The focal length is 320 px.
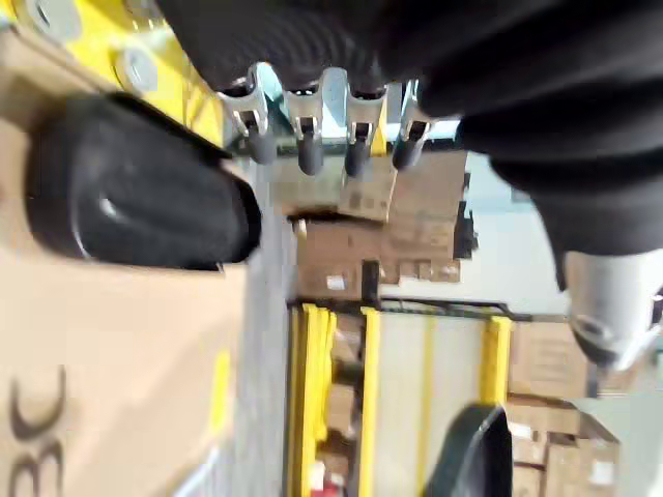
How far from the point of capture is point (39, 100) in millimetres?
235

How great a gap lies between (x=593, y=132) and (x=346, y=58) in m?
0.051

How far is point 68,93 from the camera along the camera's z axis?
25.2 centimetres

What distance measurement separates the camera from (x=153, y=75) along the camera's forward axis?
29.75 inches

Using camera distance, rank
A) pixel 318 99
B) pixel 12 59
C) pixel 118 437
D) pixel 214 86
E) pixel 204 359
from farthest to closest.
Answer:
pixel 204 359
pixel 118 437
pixel 12 59
pixel 318 99
pixel 214 86

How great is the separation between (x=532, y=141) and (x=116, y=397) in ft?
1.224

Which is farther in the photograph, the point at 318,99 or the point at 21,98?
the point at 21,98

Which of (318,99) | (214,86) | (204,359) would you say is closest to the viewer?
(214,86)

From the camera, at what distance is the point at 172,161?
334mm

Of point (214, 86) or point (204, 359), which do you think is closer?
point (214, 86)

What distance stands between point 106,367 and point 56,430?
5.7 centimetres

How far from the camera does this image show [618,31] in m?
0.041

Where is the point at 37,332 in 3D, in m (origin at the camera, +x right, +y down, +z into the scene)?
(-0.220, 0.047, 0.237)

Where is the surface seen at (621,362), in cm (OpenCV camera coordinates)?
(18.3, 6.1, 21.3)

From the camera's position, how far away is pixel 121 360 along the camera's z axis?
310 millimetres

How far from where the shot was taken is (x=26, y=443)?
0.753 ft

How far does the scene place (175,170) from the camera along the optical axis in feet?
1.107

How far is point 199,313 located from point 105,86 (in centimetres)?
26.1

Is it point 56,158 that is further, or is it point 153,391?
point 153,391

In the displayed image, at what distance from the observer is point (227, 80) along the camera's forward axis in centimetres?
8.0

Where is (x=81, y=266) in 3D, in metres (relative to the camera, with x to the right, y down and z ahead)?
(-0.212, -0.002, 0.268)

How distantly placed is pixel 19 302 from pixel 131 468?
0.669ft

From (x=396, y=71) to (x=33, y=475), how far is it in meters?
0.346
